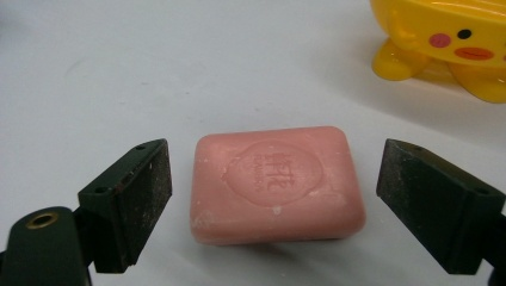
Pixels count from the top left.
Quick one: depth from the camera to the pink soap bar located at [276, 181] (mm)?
117
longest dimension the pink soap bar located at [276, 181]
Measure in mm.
75
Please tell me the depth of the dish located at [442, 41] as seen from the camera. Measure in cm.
13.7
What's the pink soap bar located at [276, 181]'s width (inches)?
2.1
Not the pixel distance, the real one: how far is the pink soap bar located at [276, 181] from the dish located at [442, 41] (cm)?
11.7
